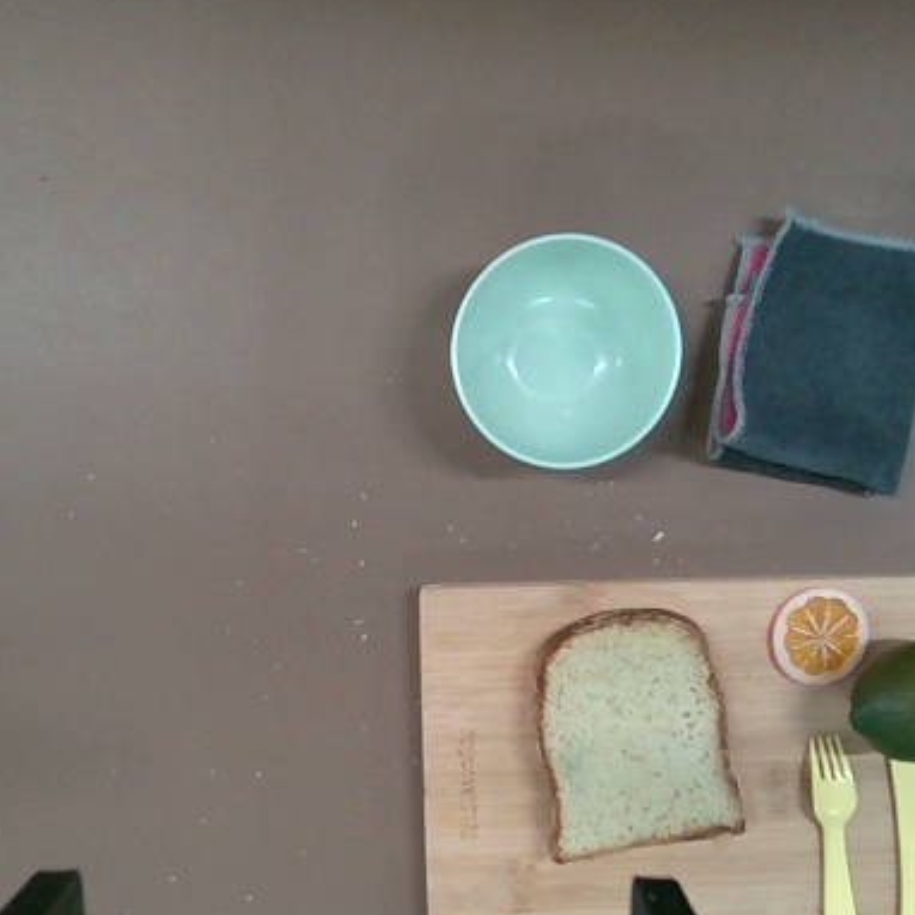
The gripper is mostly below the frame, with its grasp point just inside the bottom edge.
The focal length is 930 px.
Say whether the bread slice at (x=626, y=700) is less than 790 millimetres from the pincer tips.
Yes.
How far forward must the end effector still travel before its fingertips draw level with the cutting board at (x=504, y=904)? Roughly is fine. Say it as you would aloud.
Three hundred eighty-four millimetres.
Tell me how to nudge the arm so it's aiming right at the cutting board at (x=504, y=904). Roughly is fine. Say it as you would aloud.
Sixty-one millimetres to the right, one hundred ninety-six millimetres down.
